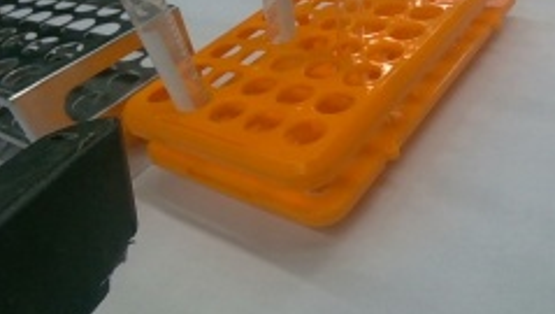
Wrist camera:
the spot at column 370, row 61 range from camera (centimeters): 24
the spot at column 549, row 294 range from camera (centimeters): 17
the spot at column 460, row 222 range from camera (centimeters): 21
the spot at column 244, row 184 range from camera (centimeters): 23
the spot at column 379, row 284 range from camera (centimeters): 20
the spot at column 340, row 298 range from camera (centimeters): 20
